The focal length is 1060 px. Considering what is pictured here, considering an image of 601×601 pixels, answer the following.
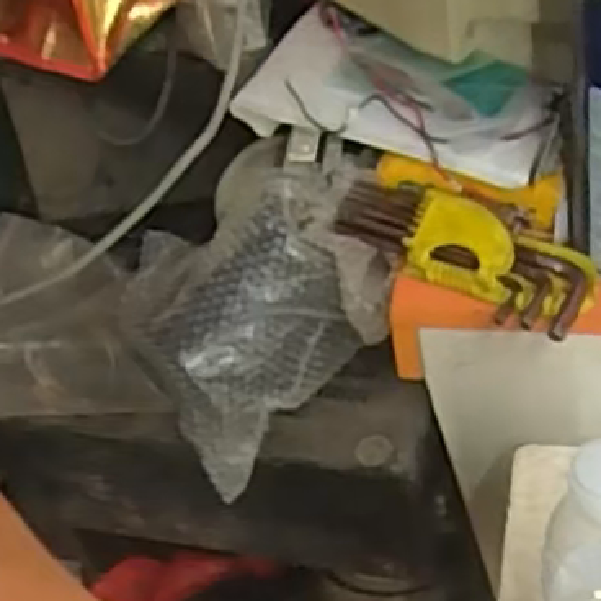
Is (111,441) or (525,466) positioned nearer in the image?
(525,466)

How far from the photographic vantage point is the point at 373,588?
36.04 inches

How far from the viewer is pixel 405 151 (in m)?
0.65

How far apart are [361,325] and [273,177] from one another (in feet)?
0.38

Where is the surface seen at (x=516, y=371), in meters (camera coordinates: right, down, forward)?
(0.136, 0.045, 0.653)

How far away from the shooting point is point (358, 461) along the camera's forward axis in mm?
714

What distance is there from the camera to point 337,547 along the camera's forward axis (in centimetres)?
80.2

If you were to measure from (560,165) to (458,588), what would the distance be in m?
0.41

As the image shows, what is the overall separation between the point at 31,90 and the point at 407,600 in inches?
20.42

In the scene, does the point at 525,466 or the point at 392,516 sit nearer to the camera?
the point at 525,466

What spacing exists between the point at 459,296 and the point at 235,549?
30.7 cm

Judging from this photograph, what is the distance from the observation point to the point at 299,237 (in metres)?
0.66

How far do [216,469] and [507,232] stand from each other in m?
0.26

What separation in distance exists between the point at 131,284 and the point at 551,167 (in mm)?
317

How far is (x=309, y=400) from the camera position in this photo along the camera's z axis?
0.75m

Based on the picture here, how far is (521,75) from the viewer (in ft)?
2.10

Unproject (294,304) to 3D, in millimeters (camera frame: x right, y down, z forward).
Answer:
(-2, 2, 678)

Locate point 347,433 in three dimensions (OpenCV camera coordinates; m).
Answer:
(0.033, 0.090, 0.729)

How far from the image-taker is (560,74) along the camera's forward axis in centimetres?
63.7

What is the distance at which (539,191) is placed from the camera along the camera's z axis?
0.62 metres
